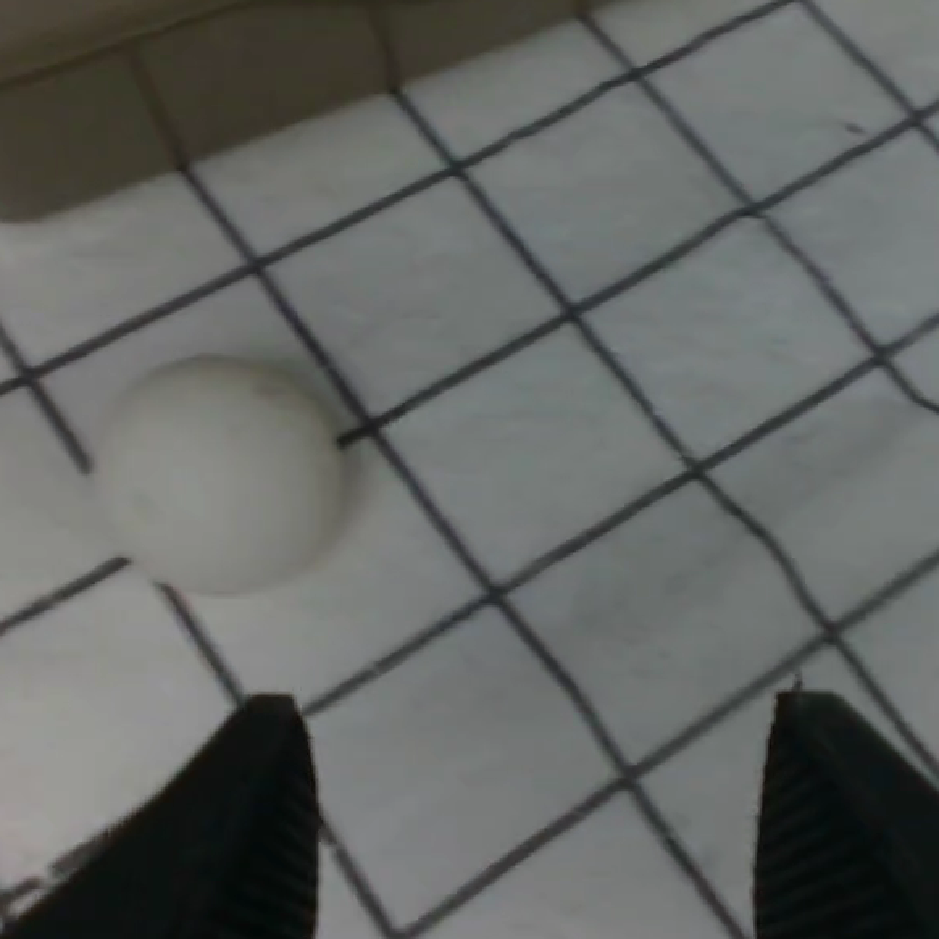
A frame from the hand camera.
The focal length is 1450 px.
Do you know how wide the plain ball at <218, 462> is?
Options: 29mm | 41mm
41mm
